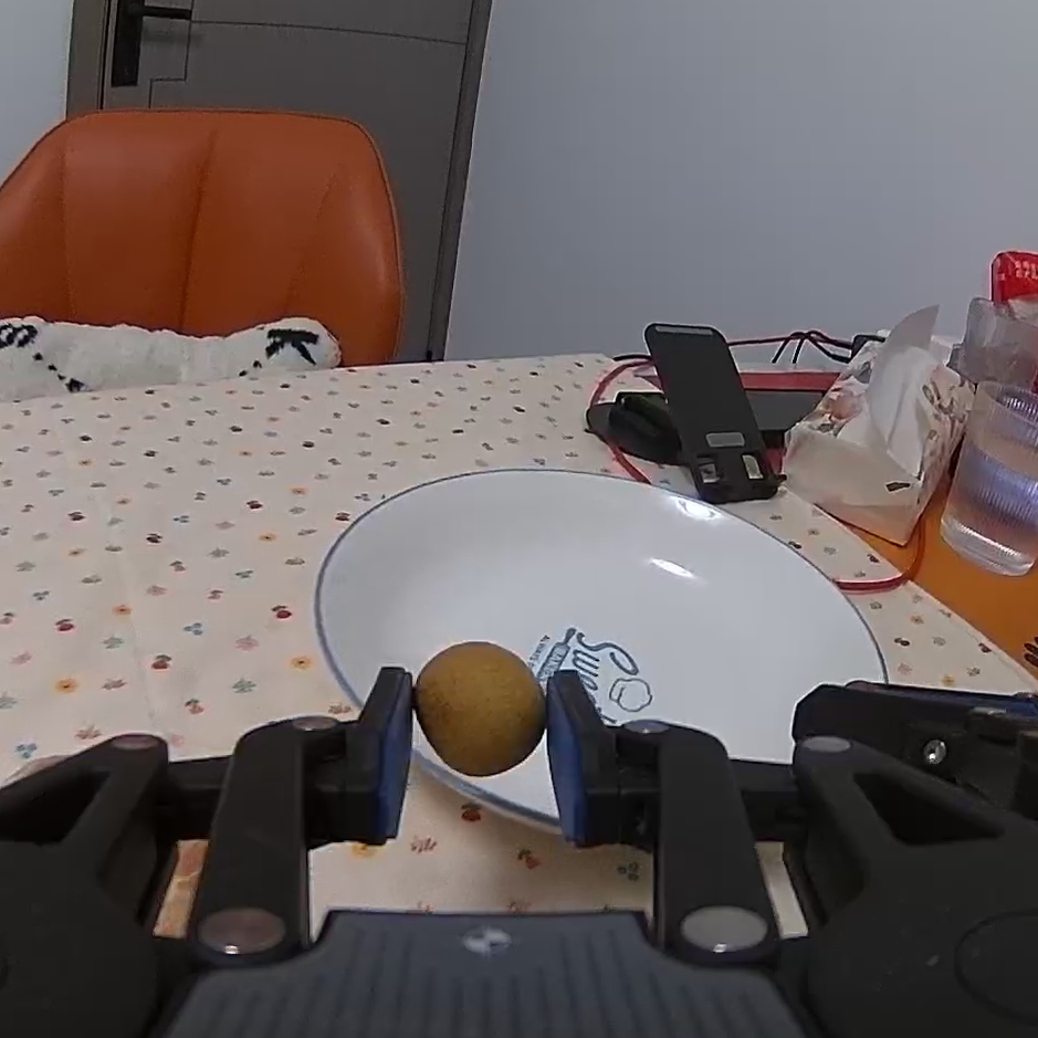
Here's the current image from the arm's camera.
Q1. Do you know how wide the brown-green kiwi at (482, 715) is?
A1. 0.9 inches

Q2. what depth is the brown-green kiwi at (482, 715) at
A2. 5.7 inches

